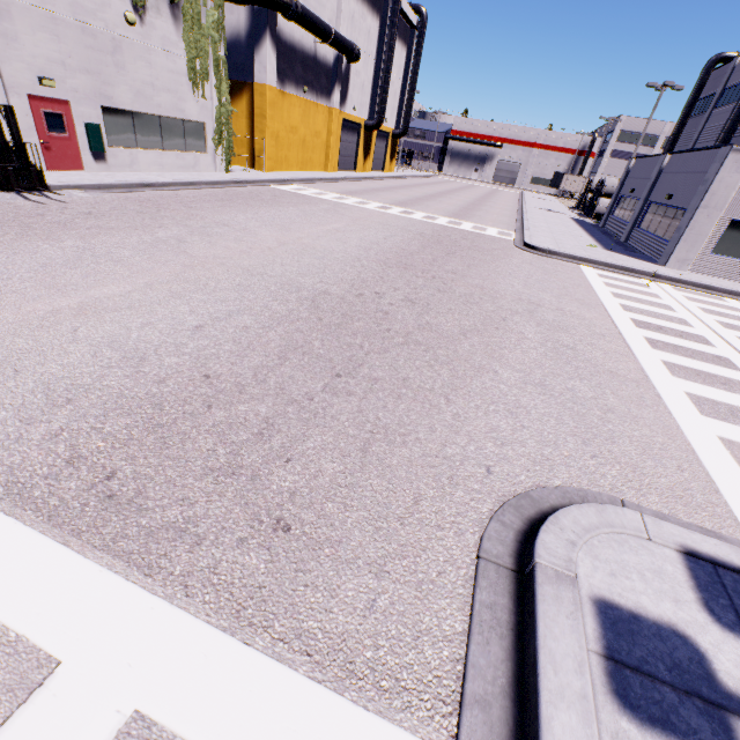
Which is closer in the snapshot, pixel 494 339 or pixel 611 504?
pixel 611 504

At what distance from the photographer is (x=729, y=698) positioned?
242cm

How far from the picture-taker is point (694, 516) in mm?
4156

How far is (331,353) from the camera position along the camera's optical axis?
605cm

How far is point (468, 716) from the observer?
7.52 feet

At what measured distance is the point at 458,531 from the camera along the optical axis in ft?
11.5

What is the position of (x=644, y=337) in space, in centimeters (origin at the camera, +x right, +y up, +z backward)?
(678, 81, -914)

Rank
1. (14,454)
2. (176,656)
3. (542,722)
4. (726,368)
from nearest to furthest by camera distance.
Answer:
(542,722), (176,656), (14,454), (726,368)

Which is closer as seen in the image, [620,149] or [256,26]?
[256,26]

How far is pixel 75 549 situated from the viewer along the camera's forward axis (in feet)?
9.32

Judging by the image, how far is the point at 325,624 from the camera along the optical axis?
2.66 metres

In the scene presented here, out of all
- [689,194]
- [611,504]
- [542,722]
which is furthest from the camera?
[689,194]

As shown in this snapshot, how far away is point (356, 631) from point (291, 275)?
780 cm

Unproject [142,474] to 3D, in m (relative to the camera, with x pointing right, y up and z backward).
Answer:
(-2.16, -0.99, -3.51)

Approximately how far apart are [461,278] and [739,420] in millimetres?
7045

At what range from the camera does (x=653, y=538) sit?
11.3ft

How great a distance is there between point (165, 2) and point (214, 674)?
2407 cm

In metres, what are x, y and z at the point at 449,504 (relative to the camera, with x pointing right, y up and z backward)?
(0.81, -1.37, -3.77)

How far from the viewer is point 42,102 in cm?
1329

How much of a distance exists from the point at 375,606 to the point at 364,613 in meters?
0.10

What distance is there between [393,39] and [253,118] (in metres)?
20.4

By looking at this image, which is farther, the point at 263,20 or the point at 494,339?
the point at 263,20

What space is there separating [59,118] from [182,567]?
1867cm
